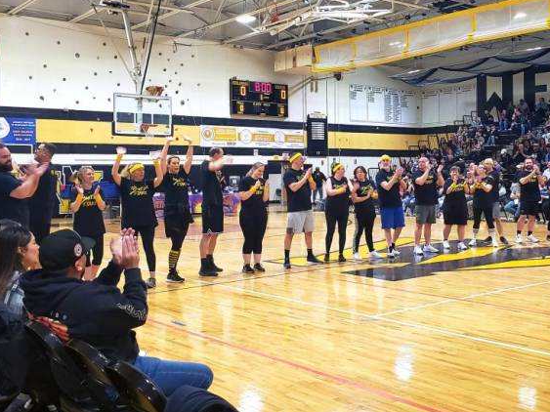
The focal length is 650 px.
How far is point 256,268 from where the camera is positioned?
935 centimetres

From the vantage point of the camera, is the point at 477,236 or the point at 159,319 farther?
the point at 477,236

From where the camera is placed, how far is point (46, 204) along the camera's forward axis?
6584 millimetres

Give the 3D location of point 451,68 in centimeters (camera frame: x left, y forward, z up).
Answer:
(-615, 2229, 477)

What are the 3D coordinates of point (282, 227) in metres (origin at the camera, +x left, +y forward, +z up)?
(-0.21, 16.73, -0.57)

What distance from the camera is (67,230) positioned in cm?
292

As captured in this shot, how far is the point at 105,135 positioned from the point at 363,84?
1146cm

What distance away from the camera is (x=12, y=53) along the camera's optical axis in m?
19.2

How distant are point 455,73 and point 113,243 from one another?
2184cm

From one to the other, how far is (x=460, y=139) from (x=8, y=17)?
54.1ft

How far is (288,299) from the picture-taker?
727 cm

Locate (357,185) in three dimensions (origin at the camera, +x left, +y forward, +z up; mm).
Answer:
(-1252, 9848, 320)

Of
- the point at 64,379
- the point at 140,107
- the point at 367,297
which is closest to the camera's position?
the point at 64,379

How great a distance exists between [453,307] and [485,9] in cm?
1168

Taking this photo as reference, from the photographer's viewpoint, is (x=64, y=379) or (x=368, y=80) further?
(x=368, y=80)

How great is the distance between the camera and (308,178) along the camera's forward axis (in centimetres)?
938

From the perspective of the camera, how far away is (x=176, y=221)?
8.30 metres

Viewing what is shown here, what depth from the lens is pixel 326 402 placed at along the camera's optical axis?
3.90 metres

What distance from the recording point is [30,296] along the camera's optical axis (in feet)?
9.35

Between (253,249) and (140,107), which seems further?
(140,107)

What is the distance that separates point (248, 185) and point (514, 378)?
529 cm

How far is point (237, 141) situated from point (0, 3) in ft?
29.0

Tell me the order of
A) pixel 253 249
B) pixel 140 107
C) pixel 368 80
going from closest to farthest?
pixel 253 249 < pixel 140 107 < pixel 368 80
